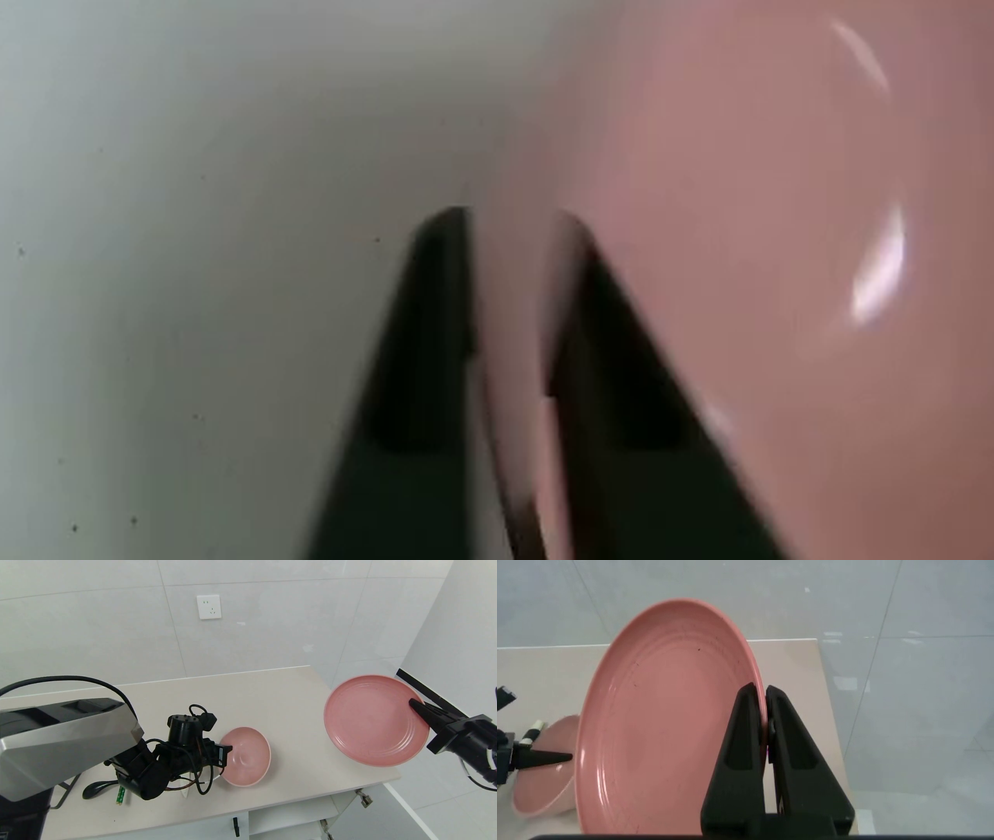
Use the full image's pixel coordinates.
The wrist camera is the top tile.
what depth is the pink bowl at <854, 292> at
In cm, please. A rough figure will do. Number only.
16

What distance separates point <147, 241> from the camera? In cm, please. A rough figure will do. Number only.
15

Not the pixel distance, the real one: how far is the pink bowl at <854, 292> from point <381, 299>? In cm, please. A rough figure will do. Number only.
10

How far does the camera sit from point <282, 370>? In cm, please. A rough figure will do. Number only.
15

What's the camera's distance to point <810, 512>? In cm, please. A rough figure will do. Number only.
16

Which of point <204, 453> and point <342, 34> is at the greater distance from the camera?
point <342, 34>

